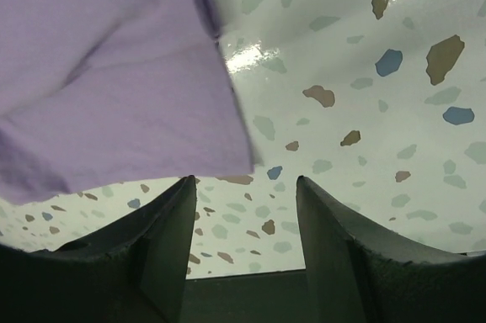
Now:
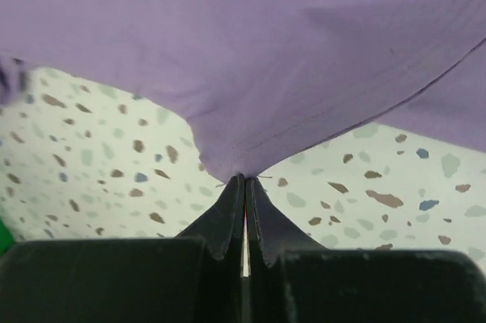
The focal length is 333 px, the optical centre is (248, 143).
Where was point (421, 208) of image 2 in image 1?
[271, 177]
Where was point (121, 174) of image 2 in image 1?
[33, 217]
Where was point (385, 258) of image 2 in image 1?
on the gripper
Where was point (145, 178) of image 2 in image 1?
[50, 216]
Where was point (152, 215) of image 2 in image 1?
hidden
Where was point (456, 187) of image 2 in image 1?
[287, 147]
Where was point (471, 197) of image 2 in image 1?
[306, 153]
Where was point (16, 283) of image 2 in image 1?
on the gripper
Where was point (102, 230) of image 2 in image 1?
hidden
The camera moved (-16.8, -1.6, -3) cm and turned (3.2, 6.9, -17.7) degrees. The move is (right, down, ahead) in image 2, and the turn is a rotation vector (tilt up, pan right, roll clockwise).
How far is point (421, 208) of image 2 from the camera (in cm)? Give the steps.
Same point in image 1: (271, 177)
Lens distortion: small
Corrected for the turn = (271, 177) rotated by (-3.2, -6.9, 17.7) degrees = (217, 195)
Shift in x = 217 − 421 = -204 px
Pixels from centre = 217 − 248 = -31 px
Depth = (focal length × move right − pixels from centre × move ahead) / shift = (333 × (-16.8) − (-31) × (-3)) / (-204) = (-5594.4 − 93) / (-204) = -5687.4 / (-204) = 27.9 cm
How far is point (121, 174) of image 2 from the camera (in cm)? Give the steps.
Same point in image 1: (33, 217)
Lens distortion: small
Corrected for the turn = (33, 217) rotated by (-3.2, -6.9, 17.7) degrees = (-48, 161)
Shift in x = -48 − 121 = -169 px
Pixels from centre = -48 − 248 = -296 px
Depth = (focal length × move right − pixels from centre × move ahead) / shift = (333 × (-16.8) − (-296) × (-3)) / (-169) = (-5594.4 − 888) / (-169) = -6482.4 / (-169) = 38.4 cm
